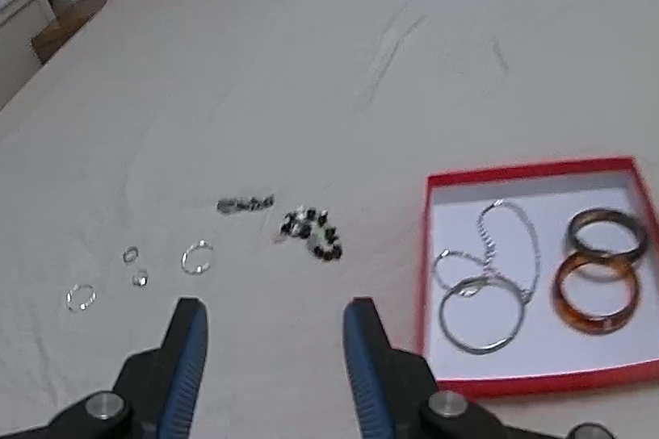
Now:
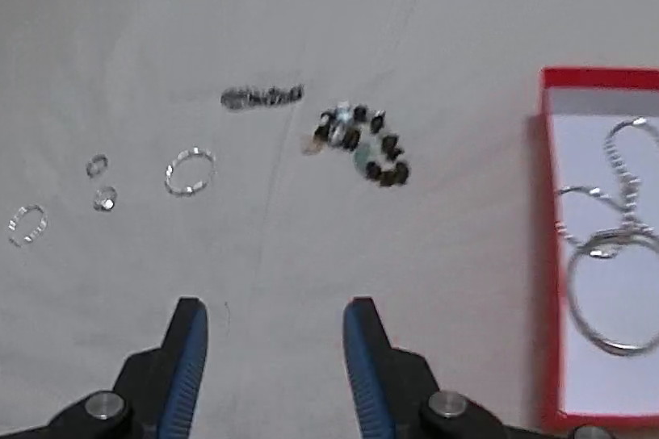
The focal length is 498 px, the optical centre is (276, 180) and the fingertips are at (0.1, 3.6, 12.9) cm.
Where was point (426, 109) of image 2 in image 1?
[356, 207]
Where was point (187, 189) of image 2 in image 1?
[197, 269]
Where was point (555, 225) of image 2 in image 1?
[429, 279]
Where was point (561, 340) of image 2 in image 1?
[429, 349]
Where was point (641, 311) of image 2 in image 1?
[493, 327]
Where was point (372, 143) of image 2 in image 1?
[319, 233]
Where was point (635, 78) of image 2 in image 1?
[503, 173]
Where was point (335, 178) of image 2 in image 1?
[294, 258]
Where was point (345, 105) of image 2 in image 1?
[301, 208]
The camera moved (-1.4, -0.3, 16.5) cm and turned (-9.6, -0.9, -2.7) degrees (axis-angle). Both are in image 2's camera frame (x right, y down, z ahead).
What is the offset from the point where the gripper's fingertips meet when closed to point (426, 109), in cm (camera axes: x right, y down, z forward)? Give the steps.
In image 1: (356, 207)
Lens distortion: too large to triangulate
Depth ≈ 32.1 cm
Right of the camera ≈ 10.1 cm
Down from the camera ≈ -4.8 cm
Offset = (right, down, depth) - fingertips = (10.1, -4.8, 32.1) - (0.1, 3.6, 12.9) = (10.0, -8.4, 19.2) cm
Would the fingertips close on that exact spot? no
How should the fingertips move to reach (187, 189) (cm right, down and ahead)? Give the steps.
In image 1: (197, 269)
Lens distortion: too large to triangulate
Depth ≈ 33.4 cm
Right of the camera = (x - centre x) * depth / focal length = (187 - 276) * 33.4 / 498 = -6.0 cm
Down from the camera = (y - centre y) * depth / focal length = (189 - 180) * 33.4 / 498 = 0.6 cm
Offset = (right, down, depth) - fingertips = (-6.0, 0.6, 33.4) - (0.1, 3.6, 12.9) = (-6.1, -3.0, 20.5) cm
Would the fingertips close on that exact spot? no
